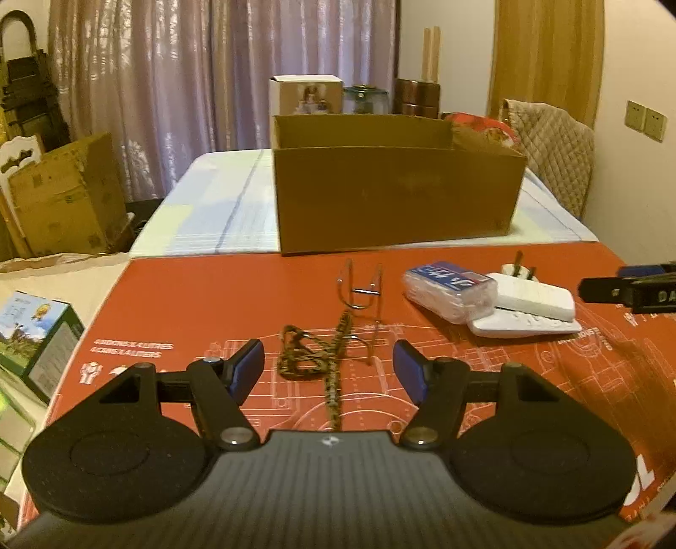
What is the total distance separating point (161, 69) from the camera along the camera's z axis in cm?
114.5

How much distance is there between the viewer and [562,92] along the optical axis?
0.662 meters

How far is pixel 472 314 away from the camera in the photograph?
10.13 inches

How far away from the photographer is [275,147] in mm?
318

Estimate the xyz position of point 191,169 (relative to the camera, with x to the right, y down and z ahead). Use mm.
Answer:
(-305, -217, 621)

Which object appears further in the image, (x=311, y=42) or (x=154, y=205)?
(x=154, y=205)

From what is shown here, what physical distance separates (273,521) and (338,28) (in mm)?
1601

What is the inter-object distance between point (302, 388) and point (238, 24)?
5.000ft

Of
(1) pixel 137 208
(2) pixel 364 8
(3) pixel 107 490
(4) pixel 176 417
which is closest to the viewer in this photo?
(3) pixel 107 490

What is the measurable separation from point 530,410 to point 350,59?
1562 millimetres

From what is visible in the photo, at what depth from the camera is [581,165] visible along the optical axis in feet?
2.434

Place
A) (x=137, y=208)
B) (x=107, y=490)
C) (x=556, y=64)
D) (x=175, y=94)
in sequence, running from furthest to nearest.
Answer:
1. (x=137, y=208)
2. (x=175, y=94)
3. (x=556, y=64)
4. (x=107, y=490)

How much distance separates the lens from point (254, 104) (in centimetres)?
133.5

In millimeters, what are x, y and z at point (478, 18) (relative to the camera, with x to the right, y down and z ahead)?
(425, -717, 615)

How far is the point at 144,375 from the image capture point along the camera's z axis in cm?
7.9

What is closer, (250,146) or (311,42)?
(311,42)

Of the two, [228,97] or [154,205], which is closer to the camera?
[228,97]

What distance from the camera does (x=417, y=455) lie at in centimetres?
5.3

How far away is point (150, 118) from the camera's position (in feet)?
4.229

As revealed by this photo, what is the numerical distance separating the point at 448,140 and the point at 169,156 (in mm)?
1437

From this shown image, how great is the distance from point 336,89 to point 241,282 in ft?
1.466

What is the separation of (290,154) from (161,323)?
213mm

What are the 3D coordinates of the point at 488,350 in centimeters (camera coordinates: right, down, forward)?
(14.5, 7.6, 25.7)
